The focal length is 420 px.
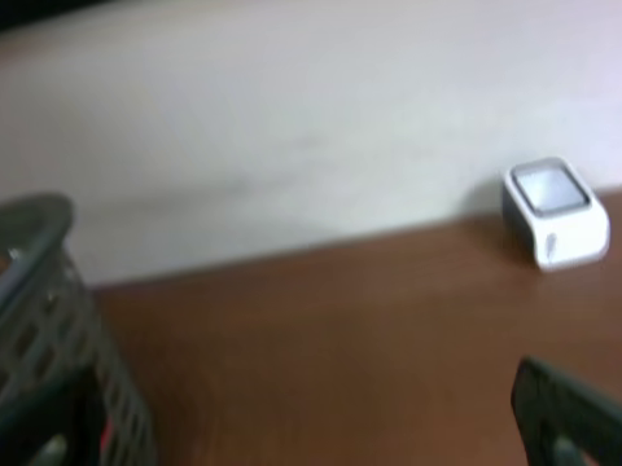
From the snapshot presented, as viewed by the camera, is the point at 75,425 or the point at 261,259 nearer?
the point at 75,425

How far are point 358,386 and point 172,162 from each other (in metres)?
0.40

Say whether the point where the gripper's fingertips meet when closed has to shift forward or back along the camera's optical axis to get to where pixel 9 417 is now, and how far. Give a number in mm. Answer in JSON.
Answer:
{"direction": "back", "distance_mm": 25}

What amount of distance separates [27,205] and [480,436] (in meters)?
0.44

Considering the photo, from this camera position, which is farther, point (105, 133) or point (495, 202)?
point (495, 202)

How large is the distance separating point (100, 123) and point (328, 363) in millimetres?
438

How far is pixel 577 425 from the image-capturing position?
0.07m

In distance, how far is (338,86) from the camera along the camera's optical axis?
21.43 inches

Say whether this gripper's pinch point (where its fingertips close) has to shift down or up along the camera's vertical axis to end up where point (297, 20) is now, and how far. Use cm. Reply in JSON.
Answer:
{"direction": "up", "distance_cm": 28.8}

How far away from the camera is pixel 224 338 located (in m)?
0.56

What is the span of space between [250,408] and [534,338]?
1.056 ft

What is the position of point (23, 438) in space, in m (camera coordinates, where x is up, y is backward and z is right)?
(-0.036, -0.072, -0.050)

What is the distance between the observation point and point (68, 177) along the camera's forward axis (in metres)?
0.62

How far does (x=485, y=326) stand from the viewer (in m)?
0.48

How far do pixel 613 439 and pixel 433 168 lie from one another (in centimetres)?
57.8

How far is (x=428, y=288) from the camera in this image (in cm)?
55.4

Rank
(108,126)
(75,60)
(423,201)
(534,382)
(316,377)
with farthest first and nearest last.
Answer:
1. (423,201)
2. (108,126)
3. (75,60)
4. (316,377)
5. (534,382)

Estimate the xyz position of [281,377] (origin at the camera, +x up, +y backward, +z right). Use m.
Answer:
(-0.169, -0.490, -0.034)

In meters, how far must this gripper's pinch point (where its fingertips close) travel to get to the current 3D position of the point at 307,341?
0.44

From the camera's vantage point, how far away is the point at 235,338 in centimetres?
55.7

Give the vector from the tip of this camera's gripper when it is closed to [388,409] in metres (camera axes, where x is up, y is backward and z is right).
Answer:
(-0.147, -0.334, 0.080)

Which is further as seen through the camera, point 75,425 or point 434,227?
point 434,227

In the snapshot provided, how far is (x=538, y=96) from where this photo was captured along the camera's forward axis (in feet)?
1.81

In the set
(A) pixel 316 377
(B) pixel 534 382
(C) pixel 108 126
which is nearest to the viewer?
(B) pixel 534 382

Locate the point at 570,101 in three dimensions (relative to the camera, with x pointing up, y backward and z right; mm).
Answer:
(175, -555, 345)

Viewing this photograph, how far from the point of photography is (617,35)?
508mm

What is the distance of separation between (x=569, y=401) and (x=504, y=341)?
1.421 ft
